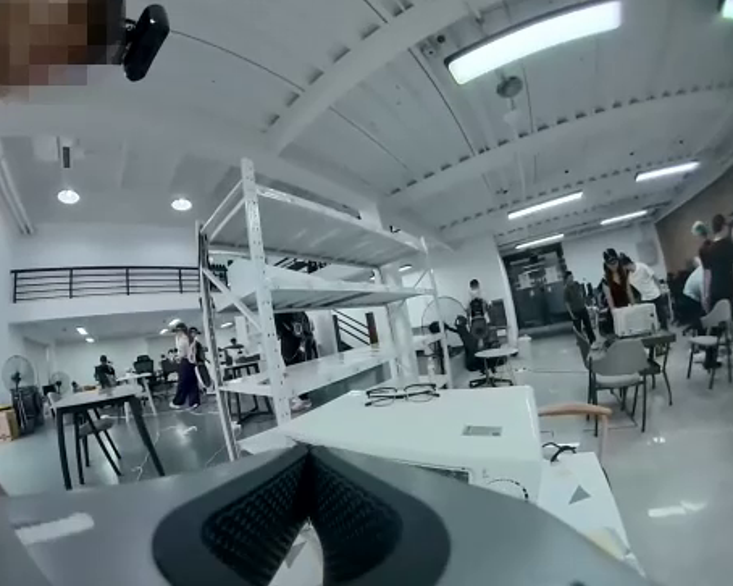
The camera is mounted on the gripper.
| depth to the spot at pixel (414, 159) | 2.69 metres |
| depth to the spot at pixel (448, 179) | 3.08 metres |
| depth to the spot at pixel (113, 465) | 0.97 metres |
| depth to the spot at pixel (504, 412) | 0.33 metres |
